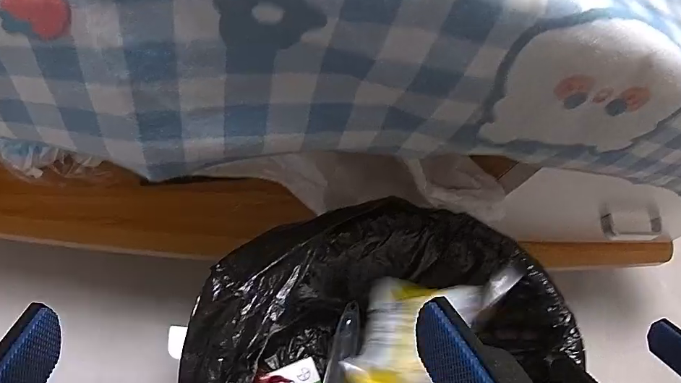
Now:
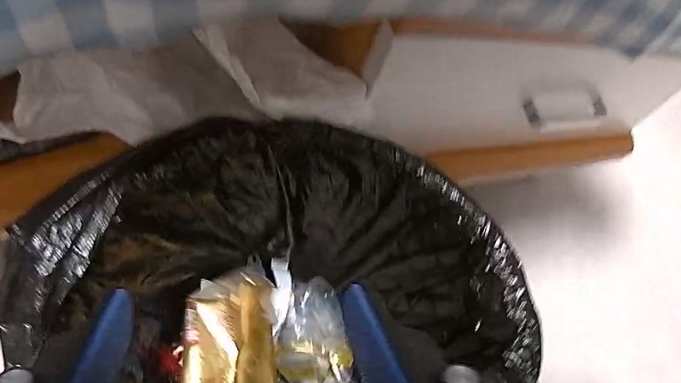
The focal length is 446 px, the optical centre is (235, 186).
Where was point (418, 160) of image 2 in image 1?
[530, 257]
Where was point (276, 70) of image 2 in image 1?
[440, 164]
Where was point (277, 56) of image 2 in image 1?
[441, 151]
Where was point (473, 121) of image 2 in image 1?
[562, 223]
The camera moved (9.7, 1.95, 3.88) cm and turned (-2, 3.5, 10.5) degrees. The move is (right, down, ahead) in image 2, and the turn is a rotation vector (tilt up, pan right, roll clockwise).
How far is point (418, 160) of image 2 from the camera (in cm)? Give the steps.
Same point in image 1: (530, 257)
Lens distortion: too large to triangulate
Depth by eye ≈ 24.9 cm
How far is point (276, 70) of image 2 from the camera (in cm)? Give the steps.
Same point in image 1: (440, 164)
Lens distortion: too large to triangulate
Depth by eye ≈ 26.3 cm
